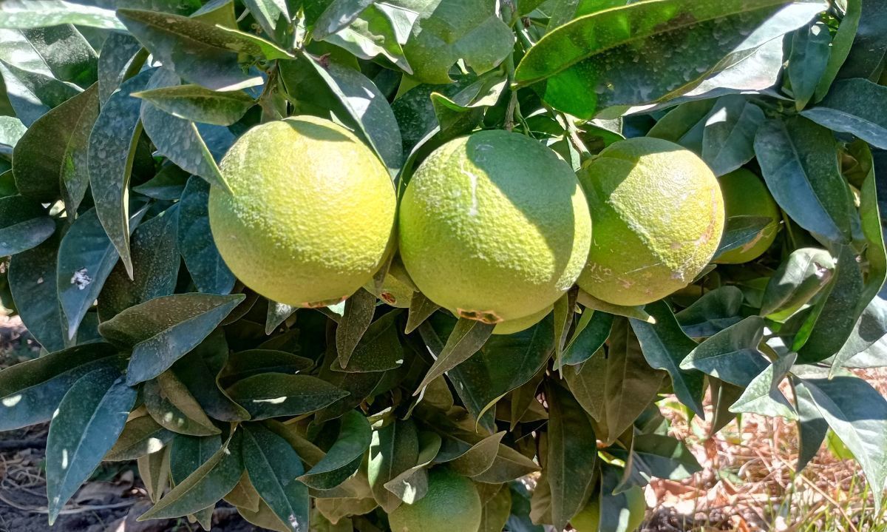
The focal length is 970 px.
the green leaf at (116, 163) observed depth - 16.5in
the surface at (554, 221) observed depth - 14.3in
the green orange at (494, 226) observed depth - 14.1in
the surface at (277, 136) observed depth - 14.6in
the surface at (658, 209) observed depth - 15.4in
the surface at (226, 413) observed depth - 21.4in
